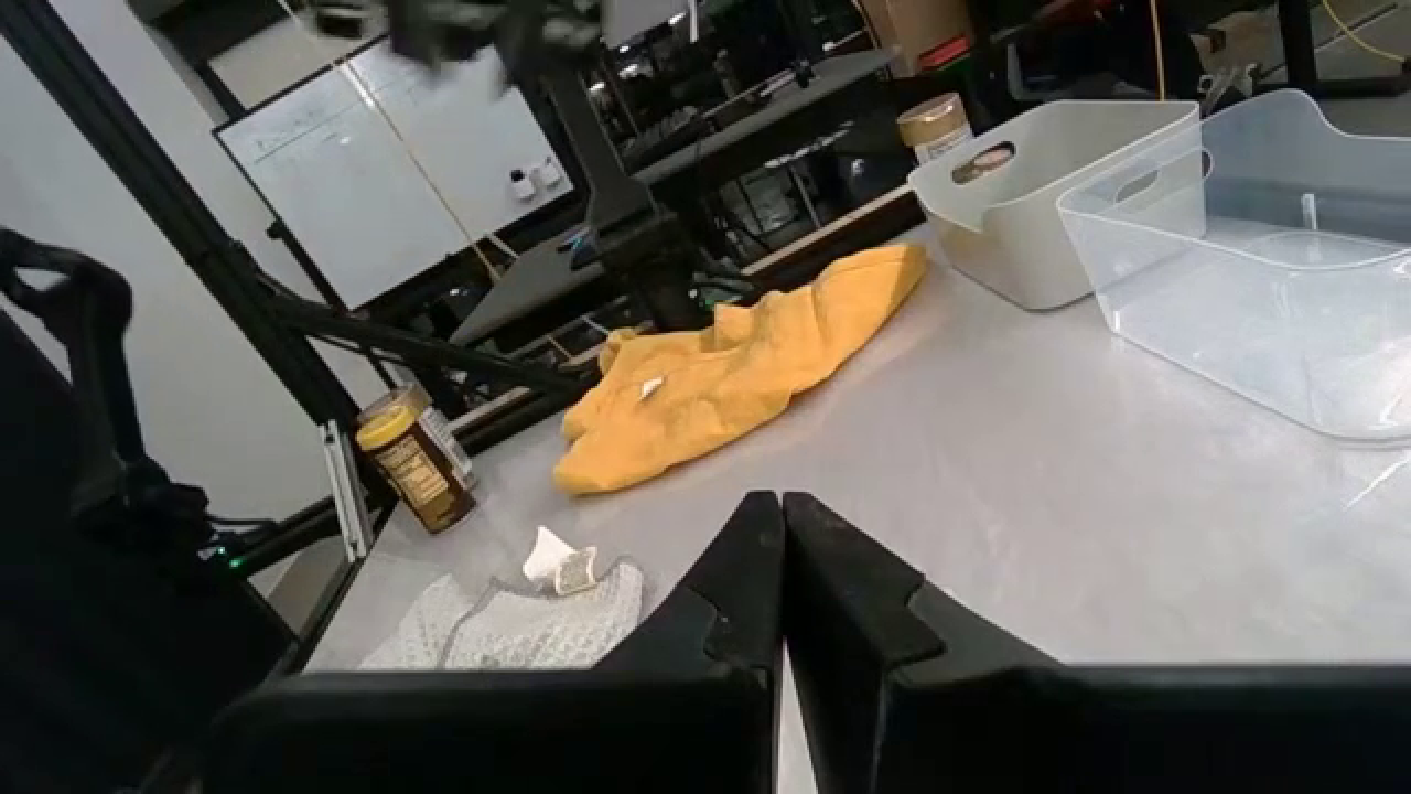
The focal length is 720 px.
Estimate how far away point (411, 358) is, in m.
0.744
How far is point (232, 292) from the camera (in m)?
0.667
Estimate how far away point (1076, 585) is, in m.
0.283
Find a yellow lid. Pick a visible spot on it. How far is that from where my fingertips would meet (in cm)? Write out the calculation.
Where the fingertips would meet: at (787, 523), depth ≈ 10.9 cm
Yellow lid: at (393, 420), depth ≈ 62.2 cm
Ahead = object depth − fingertip depth = 62.2 − 10.9 = 51.3 cm
Right of the fingertips ≈ -29.3 cm
Down from the fingertips ≈ -0.2 cm
Total distance = √(ahead² + right² + down²) = √(51.3² + (-29.3)² + (-0.2)²) = 59.1 cm
